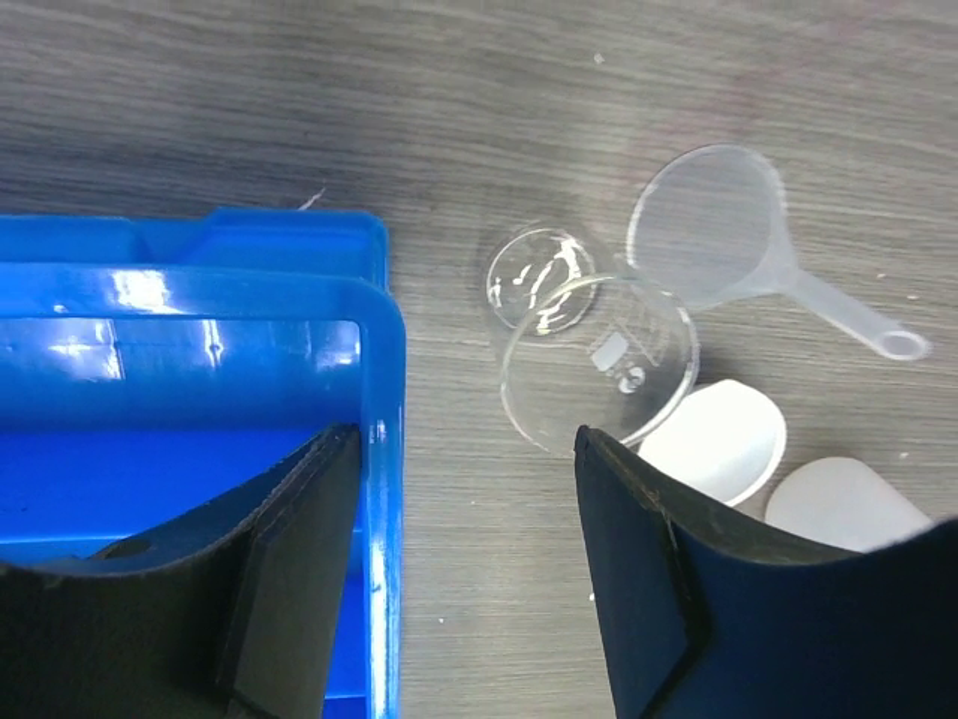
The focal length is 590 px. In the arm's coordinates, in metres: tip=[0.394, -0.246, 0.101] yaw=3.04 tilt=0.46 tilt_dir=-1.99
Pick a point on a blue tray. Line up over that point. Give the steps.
Blue tray: at (160, 358)
Spot straight below the gripper: (435, 317)
Error right in the image ≈ -0.100 m
Error up in the image ≈ -0.010 m
Image right, in the arm's axes = (cos(yaw), sin(yaw)) = (cos(3.04), sin(3.04)) = (-0.995, 0.101)
Image up, in the arm's axes = (-sin(yaw), cos(yaw)) = (-0.101, -0.995)
Move = error right × image right + error up × image up = -0.100 × (-0.995, 0.101) + (-0.010) × (-0.101, -0.995) = (0.101, 0.000) m
Goal = tip + move = (0.394, -0.246) + (0.101, 0.000) = (0.495, -0.246) m
Distance to move = √(0.101² + 0.000²) = 0.101 m
Lined up to begin with (within 0.02 m)? 0.101 ≥ 0.02, so no
